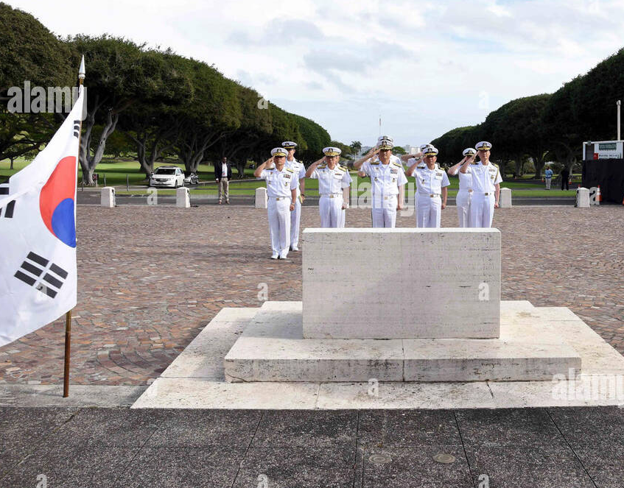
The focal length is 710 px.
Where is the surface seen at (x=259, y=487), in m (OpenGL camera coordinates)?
(-0.25, -1.18, -3.48)

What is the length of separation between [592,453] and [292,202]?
356 inches

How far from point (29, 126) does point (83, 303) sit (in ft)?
165

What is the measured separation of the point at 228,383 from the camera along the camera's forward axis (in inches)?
203

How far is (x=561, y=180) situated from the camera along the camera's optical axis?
46439 mm

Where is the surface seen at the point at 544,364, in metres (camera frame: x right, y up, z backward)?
(1.68, -0.88, -5.01)

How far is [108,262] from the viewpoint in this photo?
11771 mm

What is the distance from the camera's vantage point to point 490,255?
5.37 meters

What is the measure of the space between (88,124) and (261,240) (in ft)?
111

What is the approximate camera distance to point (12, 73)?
3558 cm

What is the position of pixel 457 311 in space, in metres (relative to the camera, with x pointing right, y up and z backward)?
(1.13, -0.53, -5.46)

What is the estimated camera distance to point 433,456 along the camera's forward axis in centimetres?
380

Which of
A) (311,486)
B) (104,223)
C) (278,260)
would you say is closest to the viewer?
(311,486)

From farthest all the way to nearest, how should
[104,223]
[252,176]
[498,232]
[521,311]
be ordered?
1. [252,176]
2. [104,223]
3. [521,311]
4. [498,232]

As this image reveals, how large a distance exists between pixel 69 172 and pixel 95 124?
4699 centimetres

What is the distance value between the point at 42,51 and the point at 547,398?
123 ft

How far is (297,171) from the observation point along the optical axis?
12.5 metres

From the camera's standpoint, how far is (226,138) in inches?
2799

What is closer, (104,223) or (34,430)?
(34,430)

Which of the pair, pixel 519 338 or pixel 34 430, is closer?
pixel 34 430

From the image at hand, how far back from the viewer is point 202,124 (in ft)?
181

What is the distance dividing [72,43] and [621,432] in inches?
1836

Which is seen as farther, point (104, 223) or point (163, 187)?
point (163, 187)
